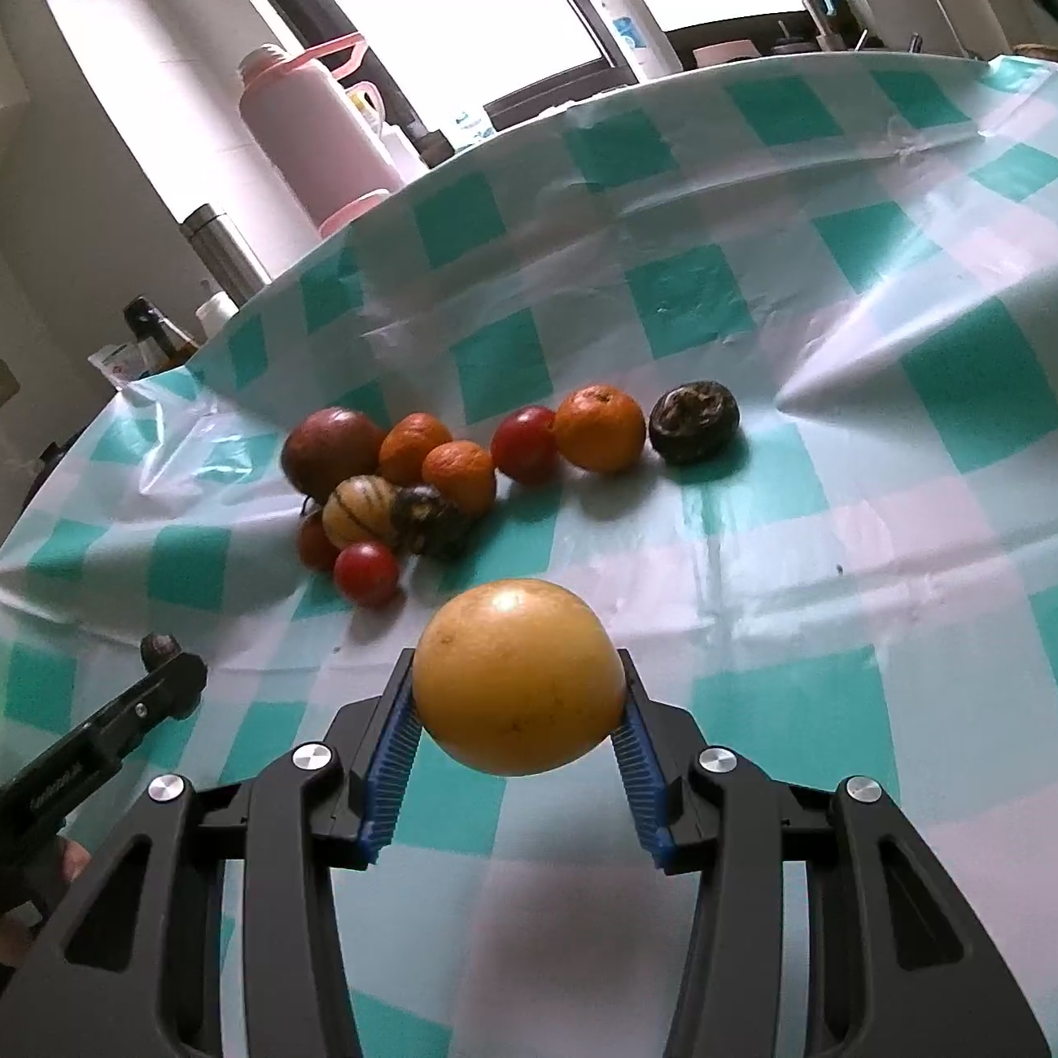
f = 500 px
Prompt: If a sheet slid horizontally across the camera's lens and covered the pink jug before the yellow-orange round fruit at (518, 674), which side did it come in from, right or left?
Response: Left

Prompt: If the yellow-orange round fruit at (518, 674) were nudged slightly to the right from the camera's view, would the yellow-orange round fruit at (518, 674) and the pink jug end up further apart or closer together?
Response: Further apart

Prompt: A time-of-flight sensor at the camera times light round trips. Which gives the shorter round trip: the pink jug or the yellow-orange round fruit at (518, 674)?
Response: The yellow-orange round fruit

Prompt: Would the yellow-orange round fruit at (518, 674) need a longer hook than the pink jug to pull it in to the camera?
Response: No

